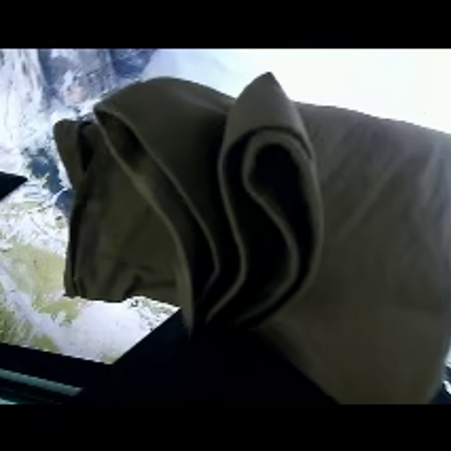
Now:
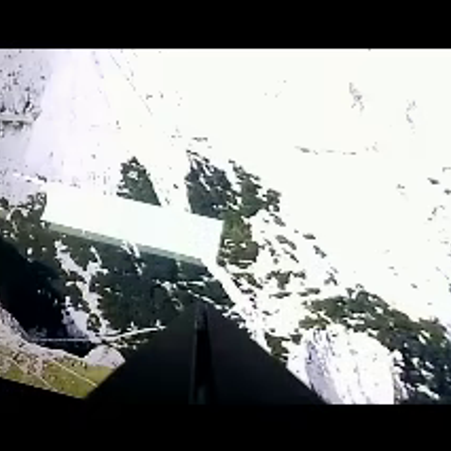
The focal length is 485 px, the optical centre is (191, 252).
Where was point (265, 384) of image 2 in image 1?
on the gripper
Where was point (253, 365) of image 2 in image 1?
on the gripper
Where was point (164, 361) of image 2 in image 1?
on the gripper
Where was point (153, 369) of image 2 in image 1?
on the gripper
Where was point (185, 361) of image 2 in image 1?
on the gripper
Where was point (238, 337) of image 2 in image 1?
on the gripper
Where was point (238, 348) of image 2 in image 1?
on the gripper
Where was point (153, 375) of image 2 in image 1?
on the gripper
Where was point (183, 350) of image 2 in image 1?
on the gripper
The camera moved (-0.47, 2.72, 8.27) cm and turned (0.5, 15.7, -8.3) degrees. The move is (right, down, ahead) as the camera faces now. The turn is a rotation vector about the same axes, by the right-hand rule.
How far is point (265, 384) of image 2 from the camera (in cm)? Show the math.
Match in image 1: it moves with the camera, so can't triangulate
Estimated depth ≈ 10.6 cm
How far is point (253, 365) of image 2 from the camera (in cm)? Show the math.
Match in image 1: it moves with the camera, so can't triangulate
Estimated depth ≈ 11.7 cm
